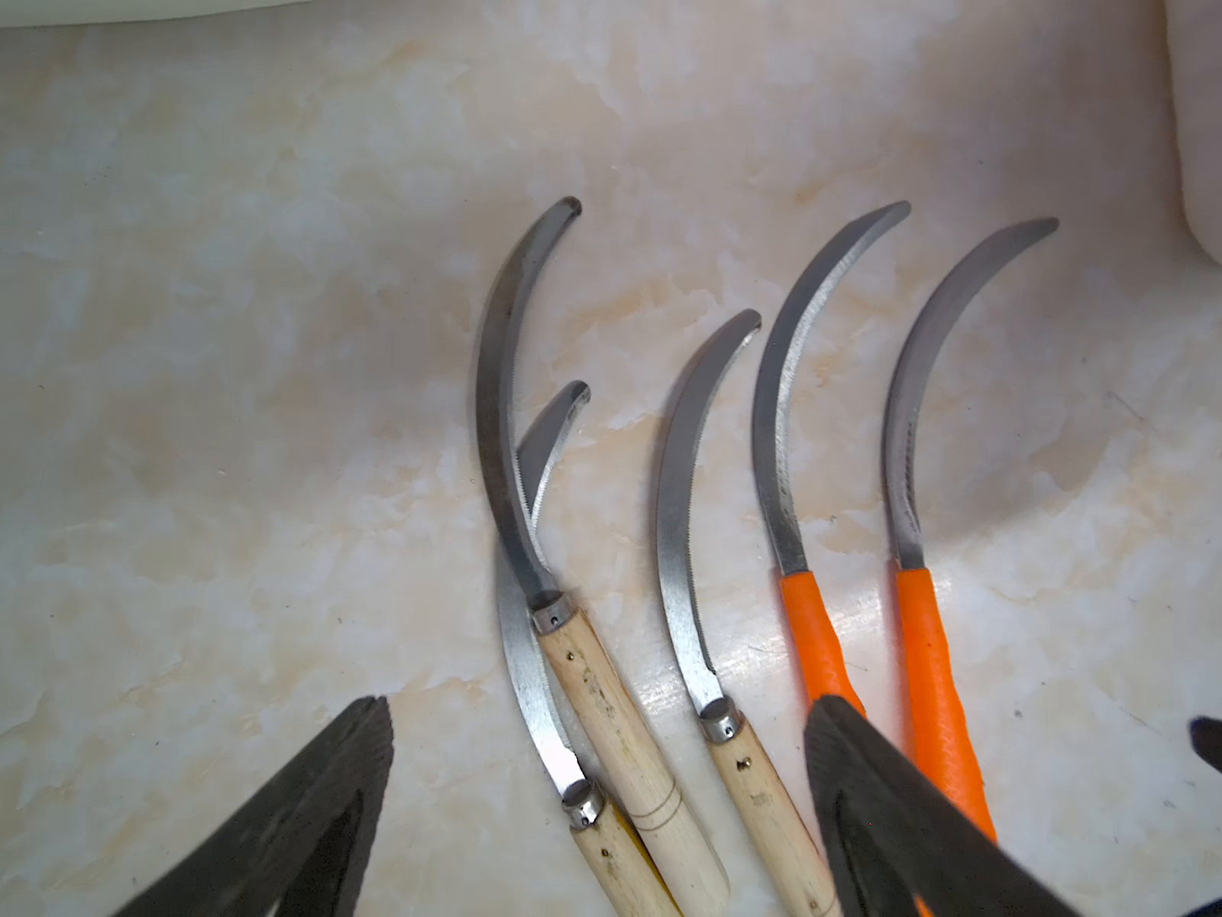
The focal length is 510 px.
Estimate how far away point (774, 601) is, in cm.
22.8
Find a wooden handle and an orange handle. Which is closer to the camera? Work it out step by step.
Wooden handle: pixel (614, 724), depth ≈ 20.1 cm
Orange handle: pixel (945, 756), depth ≈ 22.1 cm
Compare the depths: 20.1 < 22.1
Closer: wooden handle
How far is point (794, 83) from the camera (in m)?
0.227
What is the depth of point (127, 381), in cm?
20.6
